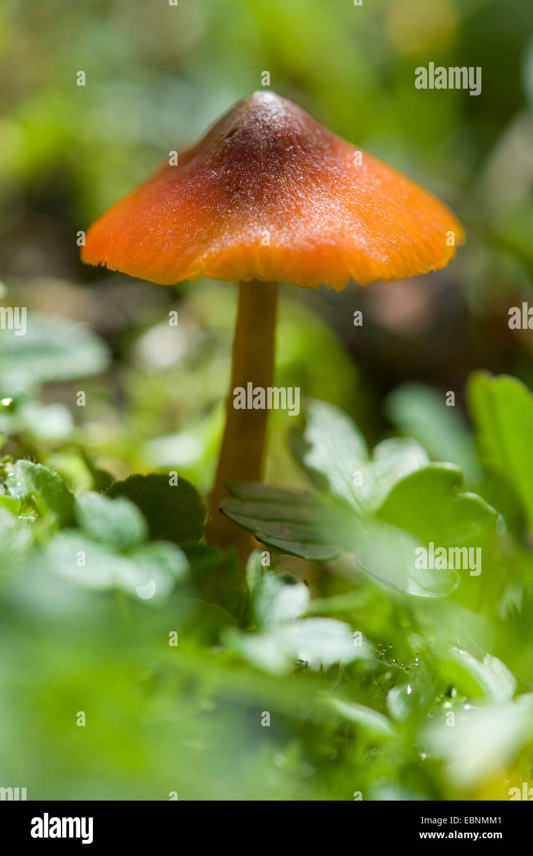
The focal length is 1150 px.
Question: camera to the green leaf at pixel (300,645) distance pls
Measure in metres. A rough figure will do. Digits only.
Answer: 0.08

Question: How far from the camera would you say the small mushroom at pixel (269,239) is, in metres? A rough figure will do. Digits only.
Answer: 0.08

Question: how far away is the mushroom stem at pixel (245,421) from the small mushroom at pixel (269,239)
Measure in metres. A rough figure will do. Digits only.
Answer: 0.02

